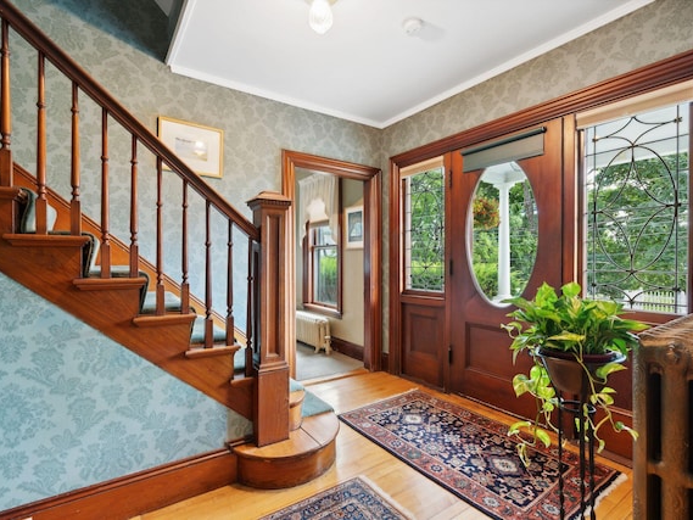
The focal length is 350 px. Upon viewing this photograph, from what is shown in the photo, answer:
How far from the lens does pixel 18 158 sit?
2.12m

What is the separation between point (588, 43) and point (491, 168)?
941 millimetres

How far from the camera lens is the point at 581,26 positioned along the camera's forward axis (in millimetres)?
2201

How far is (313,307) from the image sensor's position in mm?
5082

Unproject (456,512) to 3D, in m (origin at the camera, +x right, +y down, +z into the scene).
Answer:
(0.51, 1.18, 1.63)

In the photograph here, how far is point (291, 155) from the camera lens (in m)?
3.16

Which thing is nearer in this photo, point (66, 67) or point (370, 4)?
point (66, 67)

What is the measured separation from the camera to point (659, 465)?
3.31ft

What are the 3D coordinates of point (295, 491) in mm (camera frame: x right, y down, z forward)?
(-260, 1175, 1767)

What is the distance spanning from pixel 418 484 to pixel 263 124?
2.87 metres

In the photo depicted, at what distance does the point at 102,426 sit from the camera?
154 cm

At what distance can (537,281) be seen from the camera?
2.47 metres

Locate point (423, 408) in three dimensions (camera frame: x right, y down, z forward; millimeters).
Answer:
(604, 1172, 2754)

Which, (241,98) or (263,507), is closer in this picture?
(263,507)

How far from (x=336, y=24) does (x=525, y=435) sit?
9.73ft

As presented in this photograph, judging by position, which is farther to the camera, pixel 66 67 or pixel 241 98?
pixel 241 98

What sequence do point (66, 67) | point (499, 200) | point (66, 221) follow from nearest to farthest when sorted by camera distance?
1. point (66, 67)
2. point (66, 221)
3. point (499, 200)

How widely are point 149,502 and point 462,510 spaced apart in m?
1.46

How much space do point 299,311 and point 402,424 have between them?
300 centimetres

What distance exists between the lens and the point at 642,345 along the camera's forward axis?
41.2 inches

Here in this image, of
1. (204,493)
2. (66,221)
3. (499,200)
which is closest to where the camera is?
(204,493)

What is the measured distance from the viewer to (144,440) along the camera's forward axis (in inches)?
63.8

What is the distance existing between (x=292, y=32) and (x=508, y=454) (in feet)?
9.72
